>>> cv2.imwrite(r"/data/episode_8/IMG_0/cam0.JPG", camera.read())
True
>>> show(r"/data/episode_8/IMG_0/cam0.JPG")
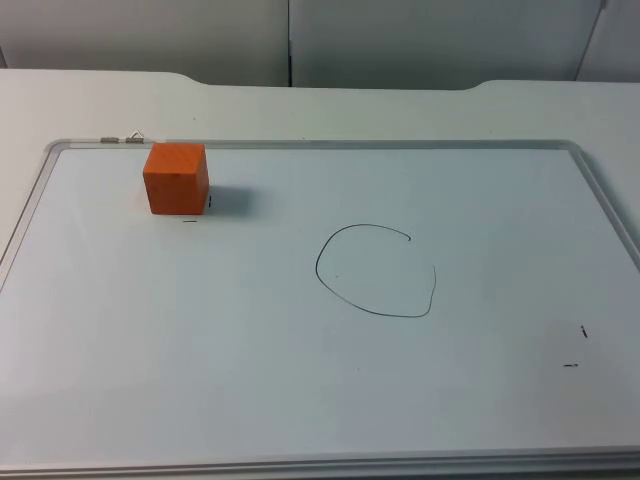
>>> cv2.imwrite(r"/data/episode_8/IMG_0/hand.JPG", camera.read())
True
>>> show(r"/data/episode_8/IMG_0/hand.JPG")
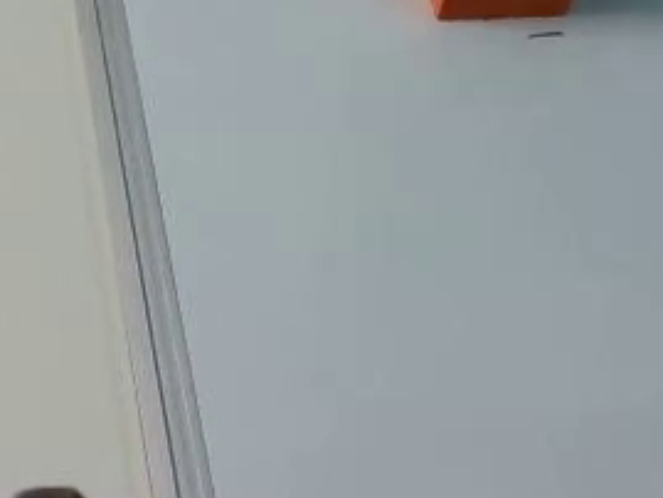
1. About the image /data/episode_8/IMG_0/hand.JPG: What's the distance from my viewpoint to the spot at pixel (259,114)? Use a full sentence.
Measured from the camera, the spot at pixel (259,114) is 0.524 metres away.
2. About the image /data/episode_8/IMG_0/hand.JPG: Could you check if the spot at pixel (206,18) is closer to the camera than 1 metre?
Yes.
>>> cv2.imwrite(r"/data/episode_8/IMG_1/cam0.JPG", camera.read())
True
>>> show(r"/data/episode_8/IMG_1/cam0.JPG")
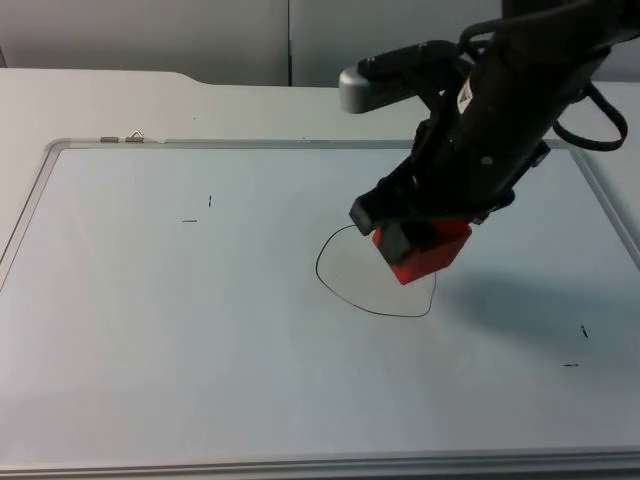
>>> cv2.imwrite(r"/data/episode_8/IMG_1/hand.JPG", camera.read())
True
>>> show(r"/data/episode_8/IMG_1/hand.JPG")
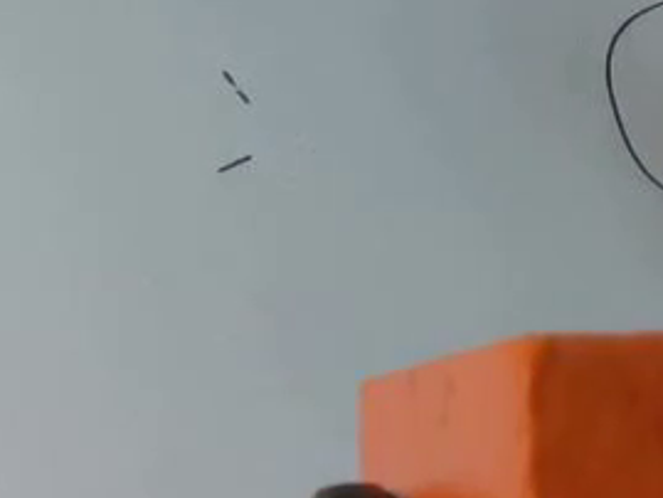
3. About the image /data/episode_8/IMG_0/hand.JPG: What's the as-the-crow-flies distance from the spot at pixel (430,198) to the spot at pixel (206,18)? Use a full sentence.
The estimated distance from the spot at pixel (206,18) to the spot at pixel (430,198) is 0.112 metres.
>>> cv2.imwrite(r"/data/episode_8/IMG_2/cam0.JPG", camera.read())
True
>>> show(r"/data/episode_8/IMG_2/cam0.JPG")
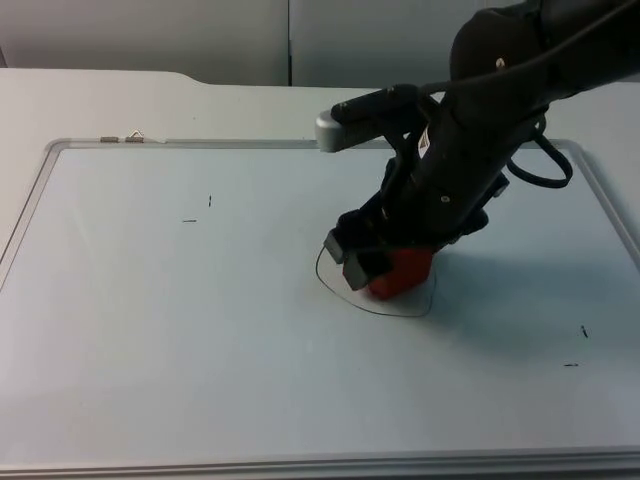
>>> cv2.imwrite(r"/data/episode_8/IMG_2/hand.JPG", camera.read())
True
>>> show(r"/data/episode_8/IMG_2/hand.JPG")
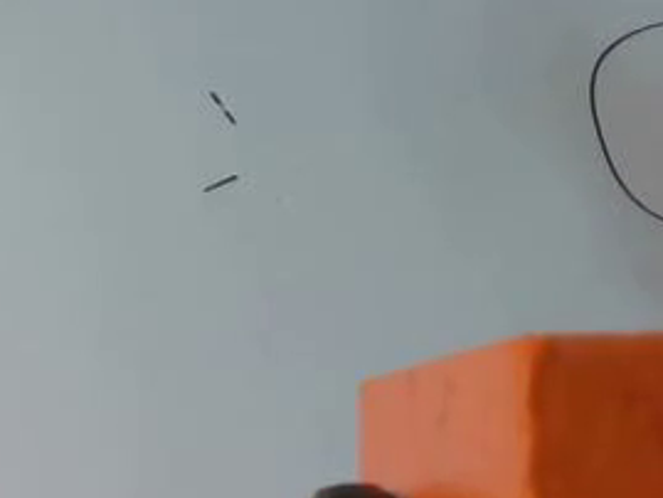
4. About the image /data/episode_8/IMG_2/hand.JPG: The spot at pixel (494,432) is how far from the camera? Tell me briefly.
The depth of the spot at pixel (494,432) is 0.101 metres.
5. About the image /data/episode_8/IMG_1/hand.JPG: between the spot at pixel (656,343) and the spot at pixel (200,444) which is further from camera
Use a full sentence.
Comparing the spot at pixel (200,444) and the spot at pixel (656,343), the more distant object is the spot at pixel (200,444).
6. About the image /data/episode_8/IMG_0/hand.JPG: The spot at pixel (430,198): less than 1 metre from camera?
Yes.
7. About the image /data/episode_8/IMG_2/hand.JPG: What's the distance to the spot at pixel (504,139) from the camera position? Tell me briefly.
The spot at pixel (504,139) sits 0.535 metres from the camera.
